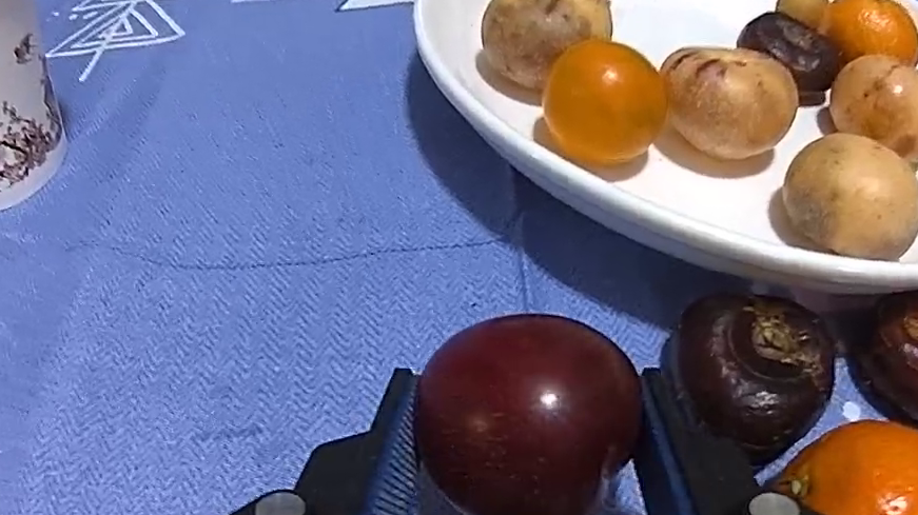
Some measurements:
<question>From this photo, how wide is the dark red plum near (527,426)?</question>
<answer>That'd be about 3.7 centimetres.</answer>
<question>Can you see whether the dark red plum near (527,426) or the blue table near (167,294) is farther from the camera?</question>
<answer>The more distant is the blue table.</answer>
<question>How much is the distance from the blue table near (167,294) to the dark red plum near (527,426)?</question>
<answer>Looks like 12.7 centimetres.</answer>
